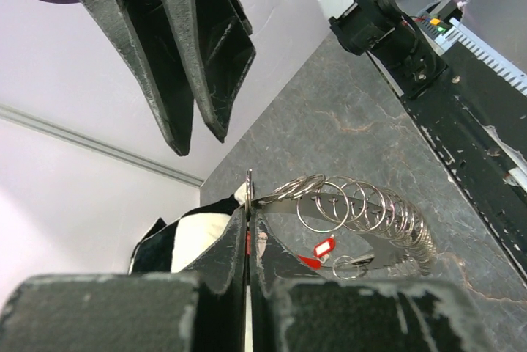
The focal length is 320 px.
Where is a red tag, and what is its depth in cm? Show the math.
Location: (324, 247)
Endpoints: (314, 254), (335, 241)
Span in pixels = √((335 − 314)² + (254 − 241)²) = 25 px
Actual span ≈ 4.5 cm
Depth = focal length × actual span / span in pixels = 320 × 4.5 / 25 = 57.6 cm
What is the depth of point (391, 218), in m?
0.150
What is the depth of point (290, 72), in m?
0.887
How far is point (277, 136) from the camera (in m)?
0.820
